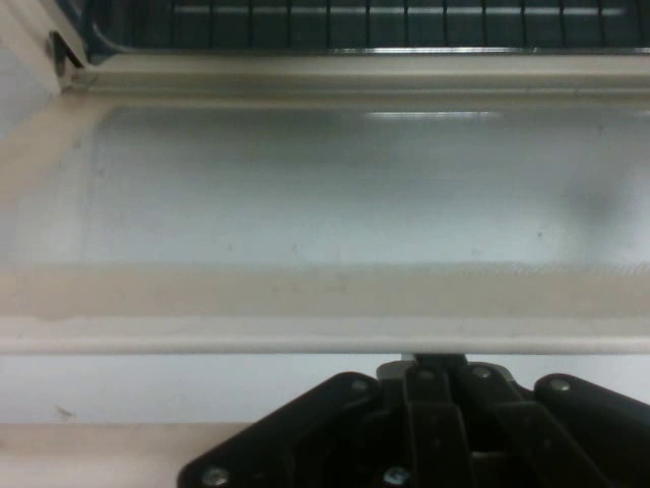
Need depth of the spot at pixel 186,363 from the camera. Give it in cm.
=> Estimated at 36 cm.
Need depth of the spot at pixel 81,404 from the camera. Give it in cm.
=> Estimated at 35 cm.
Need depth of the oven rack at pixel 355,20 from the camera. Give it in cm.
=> Estimated at 38 cm.
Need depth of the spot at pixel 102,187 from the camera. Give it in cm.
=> Estimated at 38 cm.
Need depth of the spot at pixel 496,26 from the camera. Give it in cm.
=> Estimated at 38 cm.
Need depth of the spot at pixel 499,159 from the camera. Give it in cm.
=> Estimated at 39 cm.
